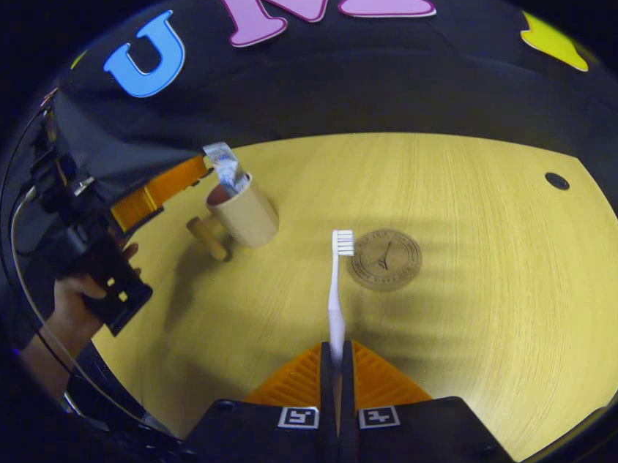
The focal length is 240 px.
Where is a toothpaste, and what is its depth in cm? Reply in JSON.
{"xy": [223, 168], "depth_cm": 26.5}
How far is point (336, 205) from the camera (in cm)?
37.4
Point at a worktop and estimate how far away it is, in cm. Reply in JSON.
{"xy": [479, 303], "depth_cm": 21.3}
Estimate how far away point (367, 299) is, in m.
0.258
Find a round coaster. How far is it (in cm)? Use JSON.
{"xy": [386, 260], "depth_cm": 28.4}
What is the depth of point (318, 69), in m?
0.332
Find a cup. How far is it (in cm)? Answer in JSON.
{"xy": [245, 212], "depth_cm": 30.5}
